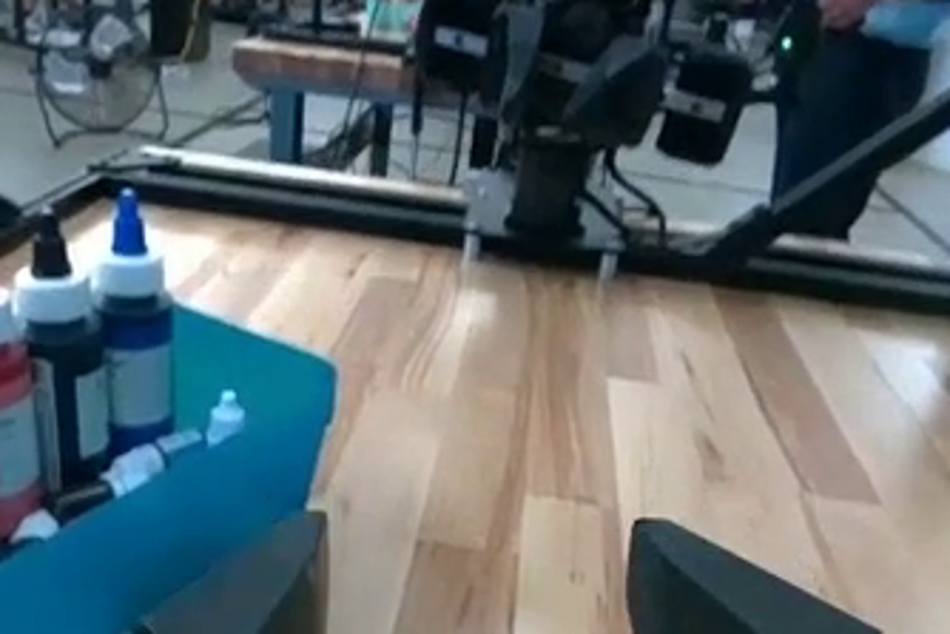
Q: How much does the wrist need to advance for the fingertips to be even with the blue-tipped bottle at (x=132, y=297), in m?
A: 0.276 m
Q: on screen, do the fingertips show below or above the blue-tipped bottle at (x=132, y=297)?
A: below
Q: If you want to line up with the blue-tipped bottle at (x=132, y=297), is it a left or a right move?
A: left
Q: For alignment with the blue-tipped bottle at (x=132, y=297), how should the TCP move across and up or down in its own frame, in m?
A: left by 0.128 m and down by 0.032 m
